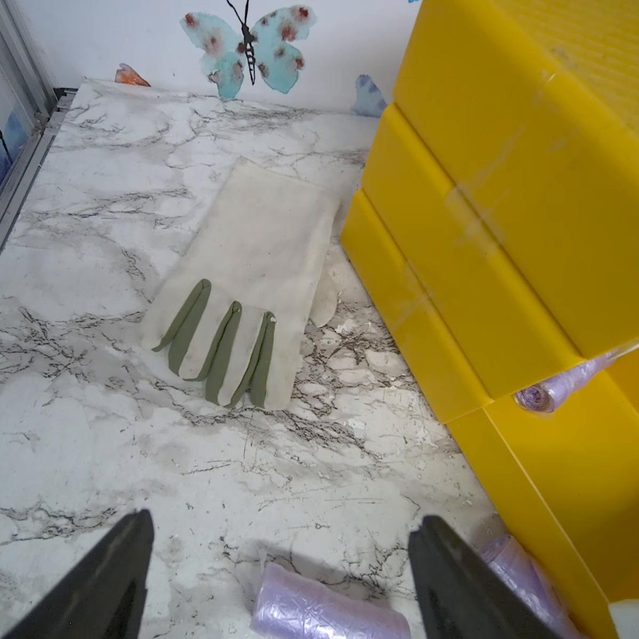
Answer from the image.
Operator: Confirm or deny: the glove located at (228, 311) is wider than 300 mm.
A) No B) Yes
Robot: A
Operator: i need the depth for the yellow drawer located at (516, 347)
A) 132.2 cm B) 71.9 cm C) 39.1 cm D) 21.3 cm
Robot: D
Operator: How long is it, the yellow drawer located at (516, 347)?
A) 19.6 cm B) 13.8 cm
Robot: A
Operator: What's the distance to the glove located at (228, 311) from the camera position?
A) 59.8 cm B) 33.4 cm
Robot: B
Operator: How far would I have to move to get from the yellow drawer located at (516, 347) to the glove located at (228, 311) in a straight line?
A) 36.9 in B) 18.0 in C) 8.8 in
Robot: C
